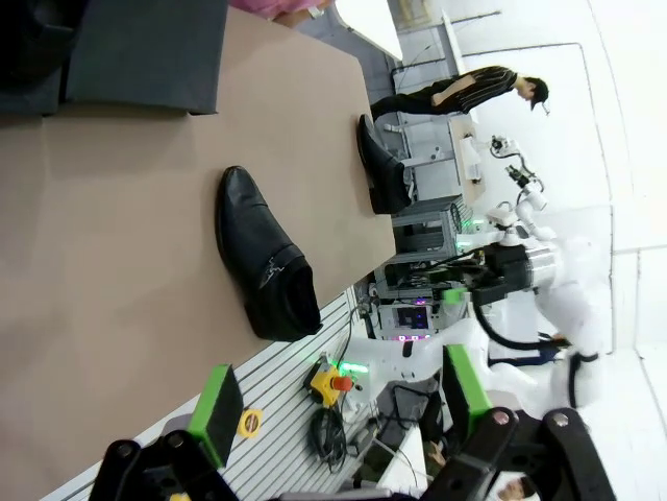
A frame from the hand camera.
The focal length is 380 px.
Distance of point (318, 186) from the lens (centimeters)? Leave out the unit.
77.2
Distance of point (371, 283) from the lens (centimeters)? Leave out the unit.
298.2
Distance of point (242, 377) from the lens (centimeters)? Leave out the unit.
72.5
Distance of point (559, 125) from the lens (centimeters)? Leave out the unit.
336.0
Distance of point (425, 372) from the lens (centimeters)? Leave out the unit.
92.1
